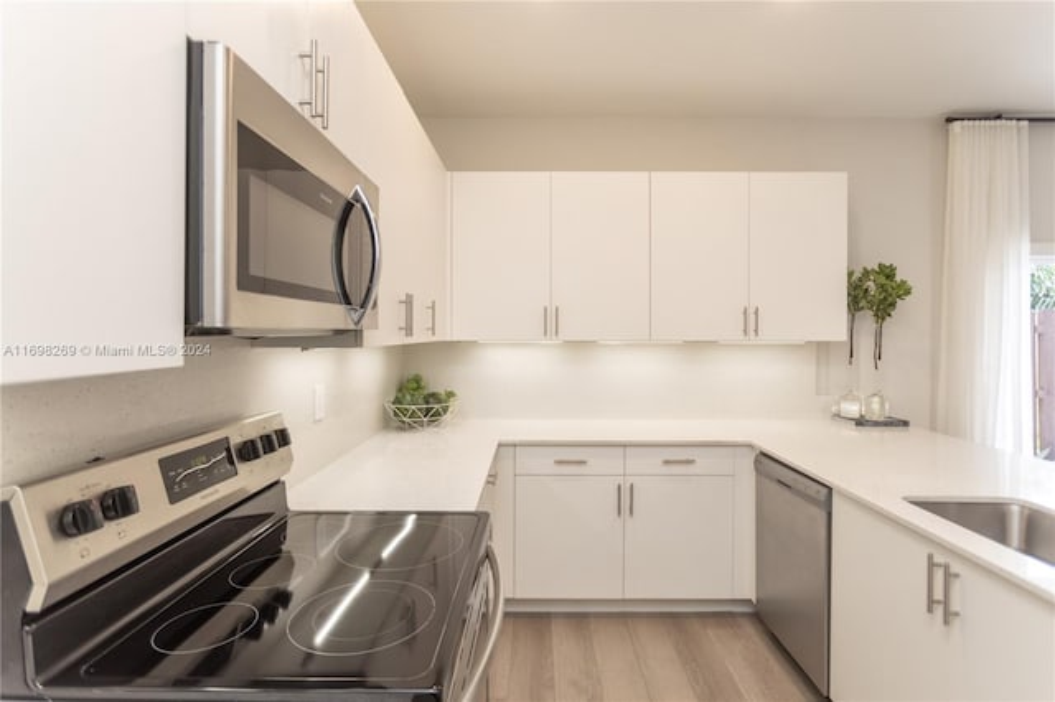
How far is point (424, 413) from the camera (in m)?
2.854
